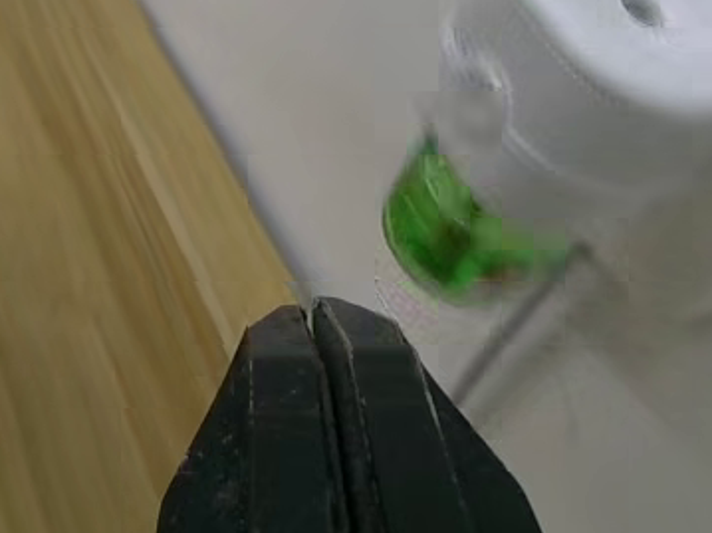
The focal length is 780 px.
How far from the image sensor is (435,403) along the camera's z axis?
75mm

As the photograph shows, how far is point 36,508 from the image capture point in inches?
12.08

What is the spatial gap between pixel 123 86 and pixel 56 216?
5.33 inches

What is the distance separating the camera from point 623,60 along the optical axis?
0.420 feet

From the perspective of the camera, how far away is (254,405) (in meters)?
0.068

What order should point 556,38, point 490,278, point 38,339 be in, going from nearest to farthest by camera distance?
1. point 556,38
2. point 490,278
3. point 38,339

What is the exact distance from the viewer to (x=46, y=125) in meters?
0.463

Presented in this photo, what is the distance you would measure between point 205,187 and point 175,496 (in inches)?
16.18

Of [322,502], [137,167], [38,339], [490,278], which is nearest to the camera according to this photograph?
[322,502]

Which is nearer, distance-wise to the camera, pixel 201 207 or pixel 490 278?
pixel 490 278

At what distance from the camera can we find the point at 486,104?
0.141 meters

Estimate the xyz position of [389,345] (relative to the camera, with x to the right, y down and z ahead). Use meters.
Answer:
(0.003, 0.008, 0.079)

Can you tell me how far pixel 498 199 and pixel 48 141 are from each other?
377mm

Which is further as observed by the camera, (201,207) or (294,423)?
(201,207)

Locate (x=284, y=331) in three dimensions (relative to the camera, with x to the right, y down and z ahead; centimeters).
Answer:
(-0.8, 0.7, 8.0)

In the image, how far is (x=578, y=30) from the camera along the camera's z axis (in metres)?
0.127

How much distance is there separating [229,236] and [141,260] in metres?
0.054

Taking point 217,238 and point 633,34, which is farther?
point 217,238

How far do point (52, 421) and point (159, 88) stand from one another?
10.50 inches

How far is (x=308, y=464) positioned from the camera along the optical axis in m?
0.066

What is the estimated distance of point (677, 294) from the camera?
197mm

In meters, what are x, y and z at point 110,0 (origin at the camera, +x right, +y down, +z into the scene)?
(-0.192, -0.208, 0.581)

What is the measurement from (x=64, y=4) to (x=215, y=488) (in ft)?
1.907
